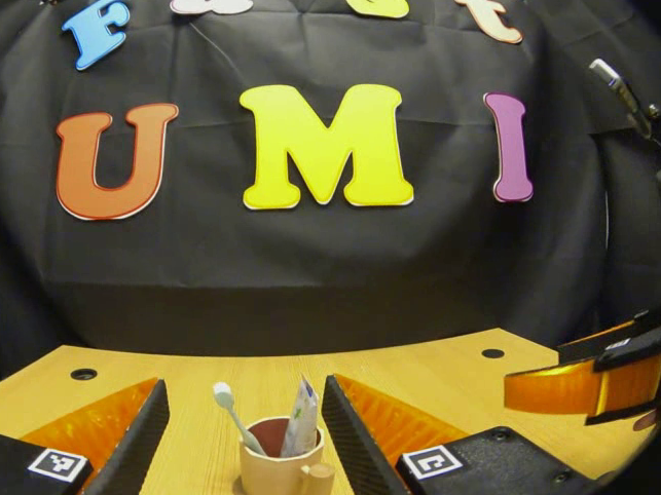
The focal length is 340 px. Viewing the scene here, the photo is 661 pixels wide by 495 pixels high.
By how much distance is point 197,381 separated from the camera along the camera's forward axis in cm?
46.2

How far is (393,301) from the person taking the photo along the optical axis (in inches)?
25.94

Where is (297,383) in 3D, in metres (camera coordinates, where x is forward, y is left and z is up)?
(0.489, 0.043, -0.249)

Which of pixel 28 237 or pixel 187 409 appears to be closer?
pixel 187 409

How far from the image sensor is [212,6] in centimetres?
56.3

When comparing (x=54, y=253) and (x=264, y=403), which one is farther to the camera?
(x=54, y=253)

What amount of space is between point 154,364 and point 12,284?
0.379 meters

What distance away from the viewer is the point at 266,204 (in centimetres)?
60.5

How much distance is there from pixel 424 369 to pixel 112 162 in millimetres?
746

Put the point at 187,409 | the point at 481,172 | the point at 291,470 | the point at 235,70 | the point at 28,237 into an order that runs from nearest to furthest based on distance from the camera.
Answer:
the point at 291,470, the point at 187,409, the point at 28,237, the point at 235,70, the point at 481,172

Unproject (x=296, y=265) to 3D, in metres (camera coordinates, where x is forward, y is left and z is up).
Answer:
(0.616, 0.063, -0.038)

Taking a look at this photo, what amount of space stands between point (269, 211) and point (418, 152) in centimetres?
34.7

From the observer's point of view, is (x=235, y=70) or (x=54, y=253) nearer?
(x=54, y=253)

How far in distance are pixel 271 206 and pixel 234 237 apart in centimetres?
9.6

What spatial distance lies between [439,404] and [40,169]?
0.882 meters

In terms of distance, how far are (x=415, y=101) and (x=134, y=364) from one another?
0.842 meters

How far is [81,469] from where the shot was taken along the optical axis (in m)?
0.046

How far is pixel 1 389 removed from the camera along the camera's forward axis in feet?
0.863

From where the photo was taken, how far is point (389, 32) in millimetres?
651

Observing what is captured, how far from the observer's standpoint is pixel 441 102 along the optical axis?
66.5 centimetres

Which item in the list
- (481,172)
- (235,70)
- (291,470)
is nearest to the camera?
(291,470)

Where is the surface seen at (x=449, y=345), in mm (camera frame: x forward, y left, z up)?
(647, -266, -231)

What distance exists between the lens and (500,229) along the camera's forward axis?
2.330 feet
